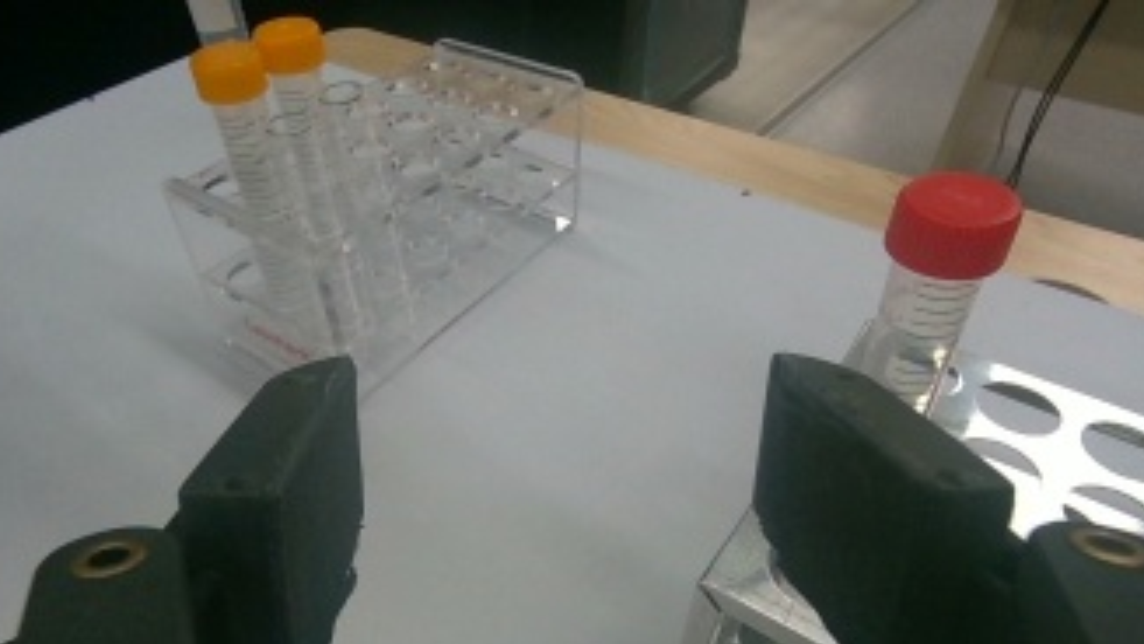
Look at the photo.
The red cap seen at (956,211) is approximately 2.0cm in width.
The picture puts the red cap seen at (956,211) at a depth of 13.5cm.
